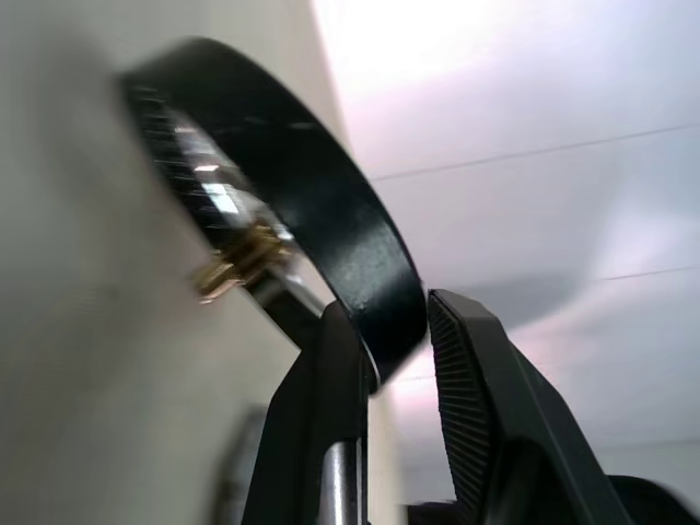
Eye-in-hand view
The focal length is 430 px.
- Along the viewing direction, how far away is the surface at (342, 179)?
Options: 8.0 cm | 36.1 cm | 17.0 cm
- 8.0 cm
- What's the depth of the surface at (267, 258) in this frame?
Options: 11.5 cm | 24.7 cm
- 11.5 cm
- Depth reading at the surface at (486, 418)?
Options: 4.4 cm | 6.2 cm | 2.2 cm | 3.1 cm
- 6.2 cm
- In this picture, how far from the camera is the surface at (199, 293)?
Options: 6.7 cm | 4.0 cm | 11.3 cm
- 11.3 cm
